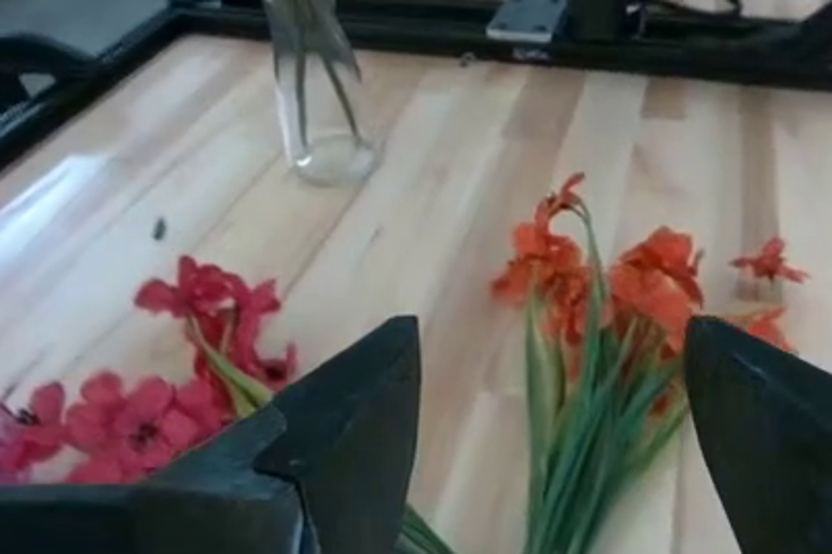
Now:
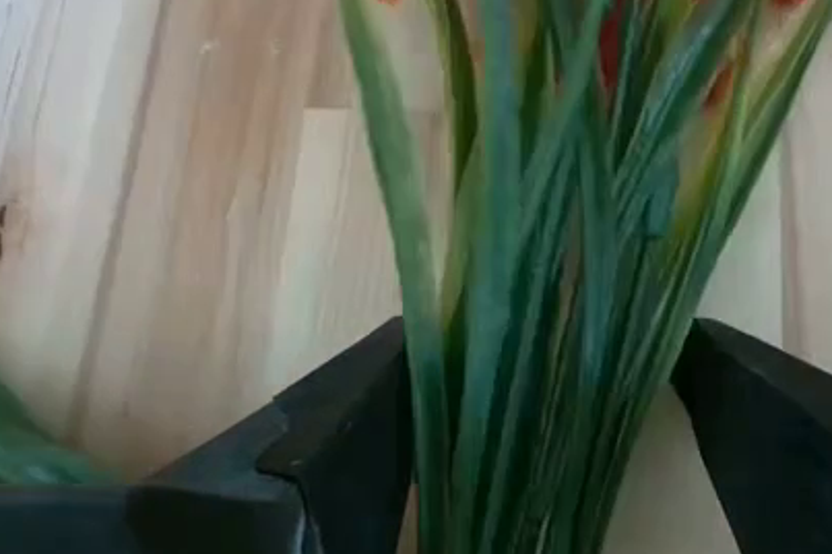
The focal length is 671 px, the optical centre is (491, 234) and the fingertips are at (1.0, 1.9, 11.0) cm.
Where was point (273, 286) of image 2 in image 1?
[453, 461]
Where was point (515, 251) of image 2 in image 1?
[579, 436]
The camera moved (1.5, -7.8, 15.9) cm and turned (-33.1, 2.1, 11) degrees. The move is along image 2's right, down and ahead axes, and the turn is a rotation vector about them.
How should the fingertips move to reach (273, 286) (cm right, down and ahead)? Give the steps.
Same point in image 1: (453, 461)
Lens distortion: small
With the camera's turn undone = (453, 461) rotated by (33.1, -2.1, -11) degrees = (434, 70)
Shift in y = 70 - 286 = -216 px
Pixels from centre = 70 - 234 = -164 px
Depth = (focal length · move down - pixels from centre · move ahead) / shift = (671 · (-7.8) - (-164) · 15.9) / (-216) = (-5233.8 - (-2607.6)) / (-216) = -2626.2 / (-216) = 12.2 cm
Right of the camera = (x - centre x) · depth / focal length = (273 - 491) · 12.2 / 671 = -4.0 cm
Down from the camera = (y - centre y) · depth / focal length = (286 - 234) · 12.2 / 671 = 0.9 cm
From the fingertips = (right, down, depth) - fingertips = (-4.0, 0.9, 12.2) - (1.0, 1.9, 11.0) = (-5.0, -1.0, 1.2) cm
Between the fingers? maybe
